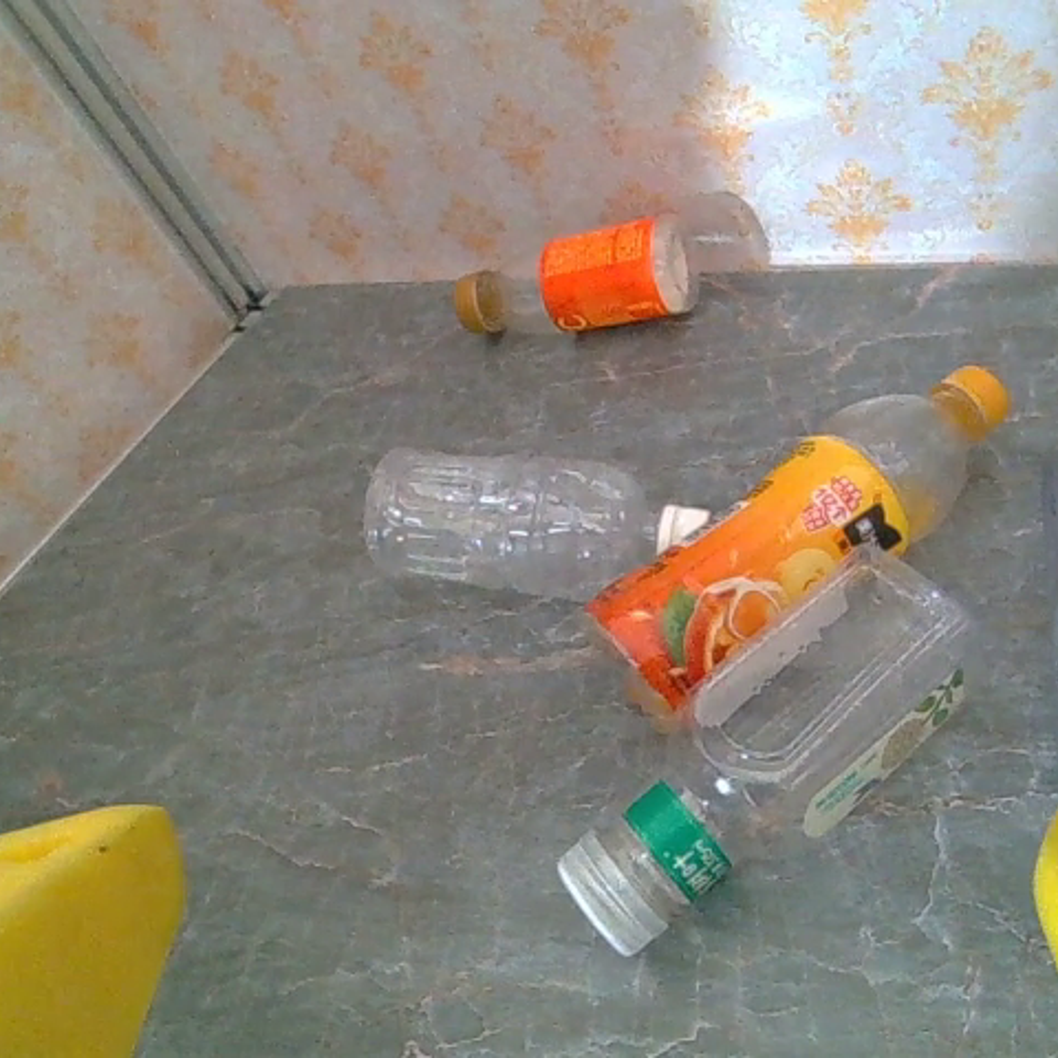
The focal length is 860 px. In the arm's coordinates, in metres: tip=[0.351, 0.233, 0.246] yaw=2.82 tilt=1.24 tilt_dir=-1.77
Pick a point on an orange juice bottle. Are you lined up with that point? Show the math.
Orange juice bottle: pixel (878, 479)
Spot straight below the gripper: below the image
Offset right in the image ≈ 0.055 m
Offset up in the image ≈ 0.206 m
Image right, in the arm's axes = (cos(yaw), sin(yaw)) = (cos(2.82), sin(2.82)) = (-0.949, 0.316)
Image up, in the arm's axes = (-sin(yaw), cos(yaw)) = (-0.316, -0.949)
Move = offset right · image right + offset up · image up = 0.055 · (-0.949, 0.316) + 0.206 · (-0.316, -0.949) = (-0.117, -0.178) m
Target = tip + move = (0.351, 0.233) + (-0.117, -0.178) = (0.234, 0.055) m
Length of the move = √((-0.117)² + (-0.178)²) = 0.213 m
Lined up (within 0.02 m)? 0.213 ≥ 0.02, so no
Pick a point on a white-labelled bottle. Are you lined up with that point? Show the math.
White-labelled bottle: pixel (525, 523)
Spot straight below the gripper: below the image
Offset right in the image ≈ -0.097 m
Offset up in the image ≈ 0.230 m
Image right, in the arm's axes = (cos(yaw), sin(yaw)) = (cos(2.82), sin(2.82)) = (-0.949, 0.316)
Image up, in the arm's axes = (-sin(yaw), cos(yaw)) = (-0.316, -0.949)
Move = offset right · image right + offset up · image up = -0.097 · (-0.949, 0.316) + 0.230 · (-0.316, -0.949) = (0.019, -0.249) m
Target = tip + move = (0.351, 0.233) + (0.019, -0.249) = (0.370, -0.016) m
Length of the move = √(0.019² + (-0.249)²) = 0.250 m
Lined up (within 0.02 m)? 0.250 ≥ 0.02, so no
